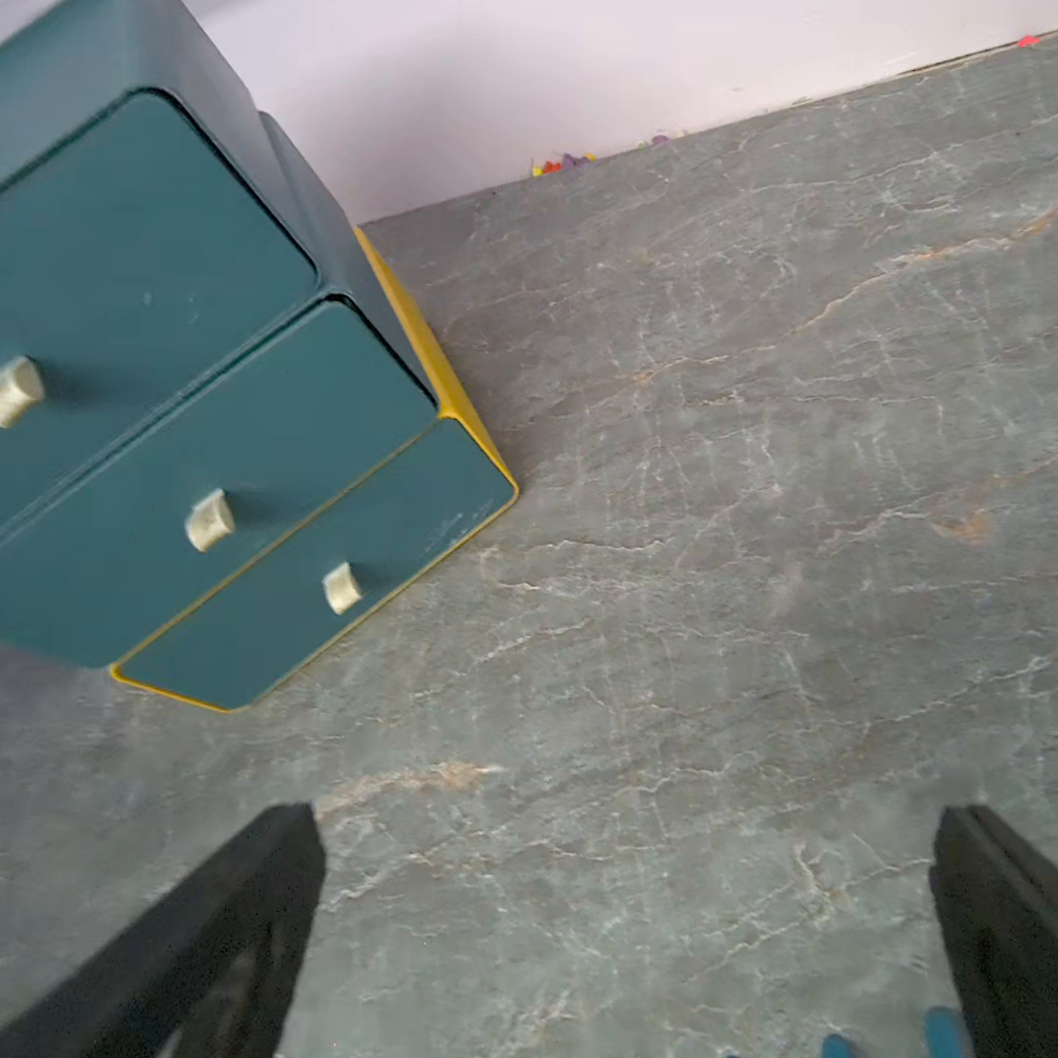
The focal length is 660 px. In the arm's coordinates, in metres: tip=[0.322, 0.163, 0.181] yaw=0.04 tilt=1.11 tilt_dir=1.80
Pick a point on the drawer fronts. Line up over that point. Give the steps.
Drawer fronts: pixel (25, 357)
Where the gripper would land: (792, 921)
Offset right in the picture ≈ -0.185 m
Offset up in the picture ≈ 0.128 m
Picture right, in the arm's axes = (cos(yaw), sin(yaw)) = (cos(0.04), sin(0.04)) = (0.999, 0.040)
Picture up, in the arm's axes = (-sin(yaw), cos(yaw)) = (-0.040, 0.999)
Move = offset right * picture right + offset up * picture up = -0.185 * (0.999, 0.040) + 0.128 * (-0.040, 0.999) = (-0.190, 0.120) m
Goal = tip + move = (0.322, 0.163) + (-0.190, 0.120) = (0.132, 0.283) m
Distance to move = sqrt((-0.190)^2 + 0.120^2) = 0.225 m
Lined up before moving (within 0.02 m)? 0.225 >= 0.02, so no
